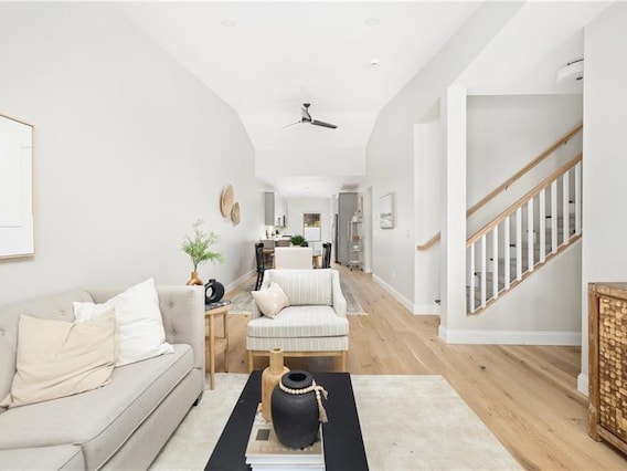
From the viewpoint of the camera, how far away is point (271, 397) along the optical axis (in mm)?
1102

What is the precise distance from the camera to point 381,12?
2742 millimetres

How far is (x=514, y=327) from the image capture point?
3.08m

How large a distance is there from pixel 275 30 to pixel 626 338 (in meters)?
3.53

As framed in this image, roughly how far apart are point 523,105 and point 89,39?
14.9 feet

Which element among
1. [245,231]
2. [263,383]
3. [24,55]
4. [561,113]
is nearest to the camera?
[263,383]

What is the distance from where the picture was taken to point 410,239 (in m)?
4.40

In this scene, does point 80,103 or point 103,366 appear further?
point 80,103

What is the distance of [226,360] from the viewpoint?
2.47 meters

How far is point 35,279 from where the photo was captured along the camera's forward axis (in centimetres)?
177

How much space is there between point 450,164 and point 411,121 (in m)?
1.31

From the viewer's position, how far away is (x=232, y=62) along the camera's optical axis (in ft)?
12.0

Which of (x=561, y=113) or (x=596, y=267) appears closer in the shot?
(x=596, y=267)

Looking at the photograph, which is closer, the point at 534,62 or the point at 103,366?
the point at 103,366

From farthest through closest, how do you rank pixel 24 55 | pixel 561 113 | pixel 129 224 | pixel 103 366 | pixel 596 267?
pixel 561 113, pixel 129 224, pixel 596 267, pixel 24 55, pixel 103 366

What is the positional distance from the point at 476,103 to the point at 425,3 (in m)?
1.69

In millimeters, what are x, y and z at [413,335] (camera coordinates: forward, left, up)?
(3308, -1083, -1084)

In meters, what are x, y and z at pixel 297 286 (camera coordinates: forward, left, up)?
(2.79, 0.15, -0.47)

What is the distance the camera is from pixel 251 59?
3581 mm

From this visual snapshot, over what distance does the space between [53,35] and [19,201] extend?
3.60 feet

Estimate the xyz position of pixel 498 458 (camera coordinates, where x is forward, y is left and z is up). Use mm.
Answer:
(1527, -922, -1110)

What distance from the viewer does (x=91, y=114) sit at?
220cm

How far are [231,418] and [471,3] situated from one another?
3.49 meters
